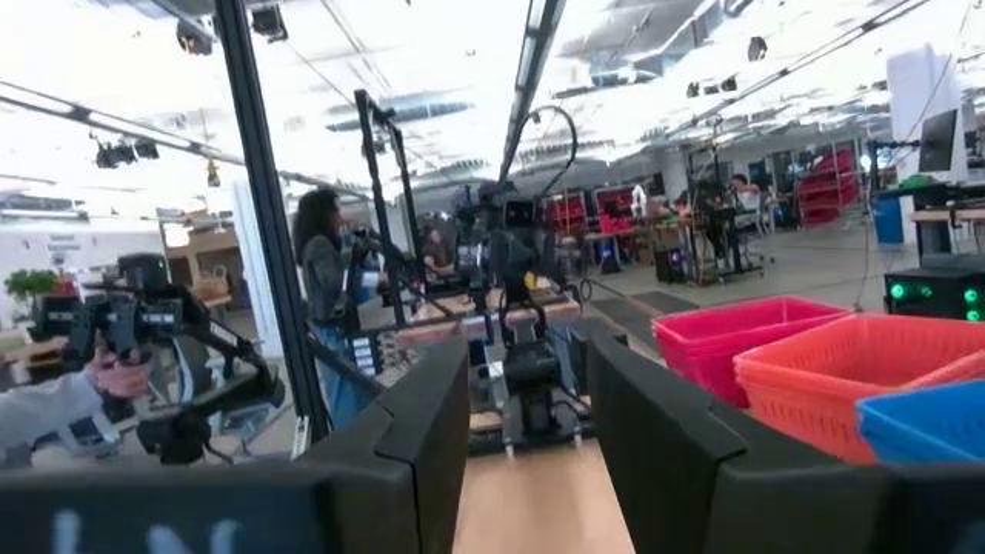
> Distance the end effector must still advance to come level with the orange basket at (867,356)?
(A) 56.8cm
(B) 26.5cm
(B) 26.5cm
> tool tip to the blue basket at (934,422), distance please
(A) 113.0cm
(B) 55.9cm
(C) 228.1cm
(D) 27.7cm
(D) 27.7cm
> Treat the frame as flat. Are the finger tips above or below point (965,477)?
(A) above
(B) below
(A) above
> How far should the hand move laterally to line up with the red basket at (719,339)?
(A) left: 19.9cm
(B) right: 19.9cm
(B) right: 19.9cm
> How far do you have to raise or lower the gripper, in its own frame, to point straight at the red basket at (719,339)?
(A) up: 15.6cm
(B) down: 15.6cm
(B) down: 15.6cm
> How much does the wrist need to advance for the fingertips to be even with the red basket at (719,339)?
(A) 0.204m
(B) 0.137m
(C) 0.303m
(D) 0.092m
(C) 0.303m
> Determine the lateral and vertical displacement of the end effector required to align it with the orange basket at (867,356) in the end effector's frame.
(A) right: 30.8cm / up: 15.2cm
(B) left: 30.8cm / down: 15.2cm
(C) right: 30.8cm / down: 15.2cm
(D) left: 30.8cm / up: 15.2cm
(C) right: 30.8cm / down: 15.2cm
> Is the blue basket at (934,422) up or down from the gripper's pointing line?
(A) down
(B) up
(A) down
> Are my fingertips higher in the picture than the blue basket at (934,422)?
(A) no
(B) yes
(B) yes
